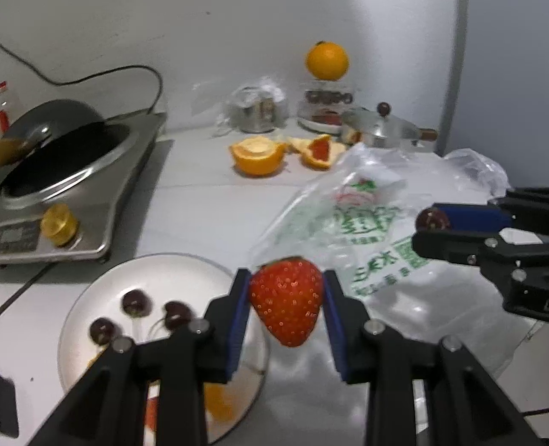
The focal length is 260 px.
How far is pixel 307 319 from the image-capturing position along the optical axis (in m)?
0.104

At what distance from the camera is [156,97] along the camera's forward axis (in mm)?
504

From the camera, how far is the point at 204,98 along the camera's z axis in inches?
22.96

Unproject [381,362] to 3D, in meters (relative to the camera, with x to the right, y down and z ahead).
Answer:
(0.030, 0.039, 0.061)

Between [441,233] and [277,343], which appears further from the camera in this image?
[277,343]

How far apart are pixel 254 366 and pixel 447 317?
194mm

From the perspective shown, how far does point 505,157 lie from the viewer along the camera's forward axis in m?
0.430

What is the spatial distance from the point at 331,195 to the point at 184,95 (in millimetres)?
489

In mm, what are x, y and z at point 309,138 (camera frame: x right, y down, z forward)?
(77, -188, 556)

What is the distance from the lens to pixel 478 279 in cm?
24.1

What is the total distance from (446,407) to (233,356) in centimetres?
6.6

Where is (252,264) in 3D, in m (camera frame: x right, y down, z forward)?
(-0.021, 0.039, 0.247)

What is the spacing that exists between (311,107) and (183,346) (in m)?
0.576

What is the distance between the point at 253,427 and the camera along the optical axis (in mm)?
146

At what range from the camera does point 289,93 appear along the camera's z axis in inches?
24.86

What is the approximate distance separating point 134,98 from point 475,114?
87.0cm

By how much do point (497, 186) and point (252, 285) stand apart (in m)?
0.328

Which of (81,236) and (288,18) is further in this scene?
(288,18)

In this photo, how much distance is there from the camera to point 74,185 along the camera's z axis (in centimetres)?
25.7

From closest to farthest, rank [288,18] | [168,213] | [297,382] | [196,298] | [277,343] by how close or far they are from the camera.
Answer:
[297,382] < [277,343] < [196,298] < [168,213] < [288,18]

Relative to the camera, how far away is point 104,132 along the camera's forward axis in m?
0.370

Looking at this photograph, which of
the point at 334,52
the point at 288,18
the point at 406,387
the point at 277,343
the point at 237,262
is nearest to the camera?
the point at 406,387
